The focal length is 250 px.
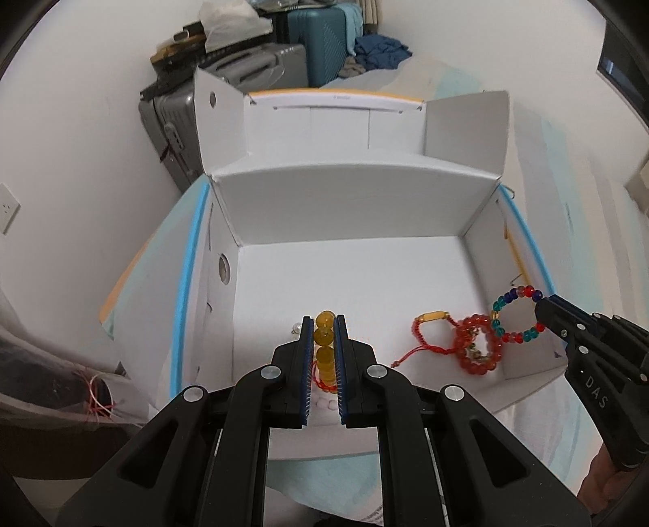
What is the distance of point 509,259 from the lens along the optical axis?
0.235 metres

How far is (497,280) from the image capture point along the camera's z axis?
0.857 feet

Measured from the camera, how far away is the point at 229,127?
28.5cm

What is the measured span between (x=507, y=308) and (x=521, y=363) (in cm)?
7.2

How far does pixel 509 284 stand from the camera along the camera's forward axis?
0.239 metres

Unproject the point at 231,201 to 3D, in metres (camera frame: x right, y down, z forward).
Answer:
(-0.097, -0.069, 0.248)

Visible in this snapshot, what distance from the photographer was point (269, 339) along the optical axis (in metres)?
0.262

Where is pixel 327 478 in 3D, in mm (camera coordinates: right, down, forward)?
(5, 228, 195)

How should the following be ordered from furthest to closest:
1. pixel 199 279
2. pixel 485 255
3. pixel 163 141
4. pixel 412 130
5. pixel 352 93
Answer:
1. pixel 163 141
2. pixel 412 130
3. pixel 352 93
4. pixel 485 255
5. pixel 199 279

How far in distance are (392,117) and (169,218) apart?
0.450 m

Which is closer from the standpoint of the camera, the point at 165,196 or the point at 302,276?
the point at 302,276

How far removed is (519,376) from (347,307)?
237 mm

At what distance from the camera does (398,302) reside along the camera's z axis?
286mm

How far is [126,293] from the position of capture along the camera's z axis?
1.016 feet

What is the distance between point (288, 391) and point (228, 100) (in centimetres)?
35.4

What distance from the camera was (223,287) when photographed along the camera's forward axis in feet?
0.824

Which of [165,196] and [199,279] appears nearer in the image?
[199,279]

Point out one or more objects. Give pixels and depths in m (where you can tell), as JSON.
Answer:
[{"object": "yellow bead bracelet", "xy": [324, 344]}, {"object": "open white box", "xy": [349, 210], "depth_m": 0.280}]
